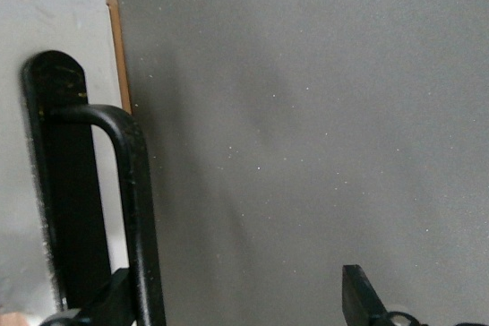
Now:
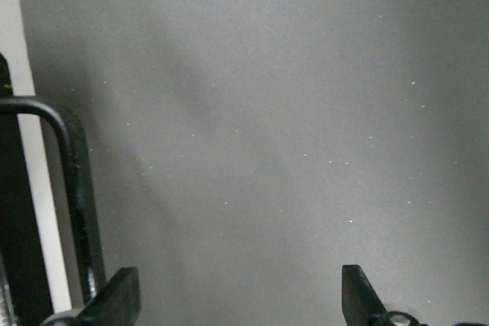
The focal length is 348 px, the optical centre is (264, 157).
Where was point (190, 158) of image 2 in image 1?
[390, 178]
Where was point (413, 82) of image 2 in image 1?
out of view
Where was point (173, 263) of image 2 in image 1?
hidden
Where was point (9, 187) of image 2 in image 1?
moved
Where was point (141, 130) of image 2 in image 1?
[340, 143]
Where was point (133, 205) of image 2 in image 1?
[320, 223]
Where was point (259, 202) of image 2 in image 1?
[468, 237]
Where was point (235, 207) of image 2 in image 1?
[437, 239]
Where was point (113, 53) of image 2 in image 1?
[319, 59]
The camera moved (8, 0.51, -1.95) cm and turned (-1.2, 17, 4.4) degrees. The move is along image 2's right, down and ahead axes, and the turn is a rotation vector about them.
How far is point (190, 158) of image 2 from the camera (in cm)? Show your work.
Same point in image 1: (390, 178)
Lens distortion: small
Corrected for the turn = (390, 178) rotated by (1.2, -17, -4.4) degrees = (283, 164)
Parallax in x = 283 - 190 = 93 px
Pixels from centre = 283 - 264 = 19 px
Depth = (focal length * move right - pixels from centre * move ahead) / parallax = (348 * 8 - 19 * (-1.95)) / 93 = (2784 - (-37.05)) / 93 = 2821.05 / 93 = 30.3 cm
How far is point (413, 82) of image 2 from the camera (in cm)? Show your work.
Same point in image 1: out of view, so can't triangulate
Depth: about 30.1 cm
